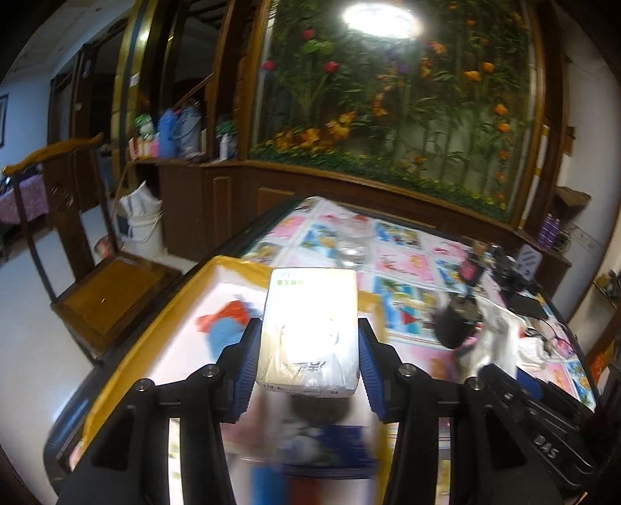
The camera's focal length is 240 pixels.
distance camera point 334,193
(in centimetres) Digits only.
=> 132.5
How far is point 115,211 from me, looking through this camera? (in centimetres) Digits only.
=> 151.9
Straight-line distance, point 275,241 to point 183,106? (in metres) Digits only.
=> 1.663
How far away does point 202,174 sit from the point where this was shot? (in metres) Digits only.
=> 1.289
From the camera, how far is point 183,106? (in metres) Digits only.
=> 1.323
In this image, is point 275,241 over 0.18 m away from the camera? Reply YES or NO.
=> YES
